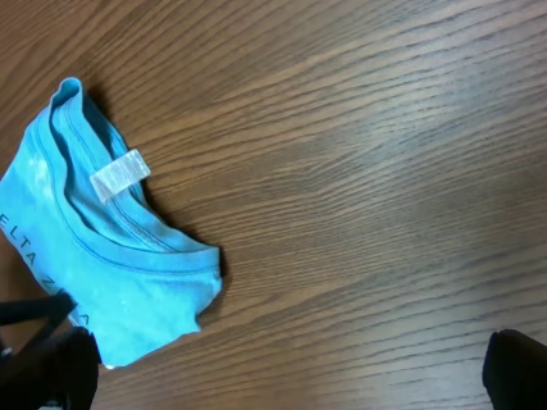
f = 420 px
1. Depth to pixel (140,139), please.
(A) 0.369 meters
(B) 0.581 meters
A
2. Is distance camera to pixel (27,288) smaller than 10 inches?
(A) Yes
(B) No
B
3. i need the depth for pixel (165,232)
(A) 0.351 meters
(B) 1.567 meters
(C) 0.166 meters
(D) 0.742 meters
A
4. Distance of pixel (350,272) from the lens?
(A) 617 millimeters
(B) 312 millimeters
B
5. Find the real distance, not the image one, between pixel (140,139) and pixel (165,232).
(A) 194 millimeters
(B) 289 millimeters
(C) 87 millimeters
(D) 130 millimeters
C
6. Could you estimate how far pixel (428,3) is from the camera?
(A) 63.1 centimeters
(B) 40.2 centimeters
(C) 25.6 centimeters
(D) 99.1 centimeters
C
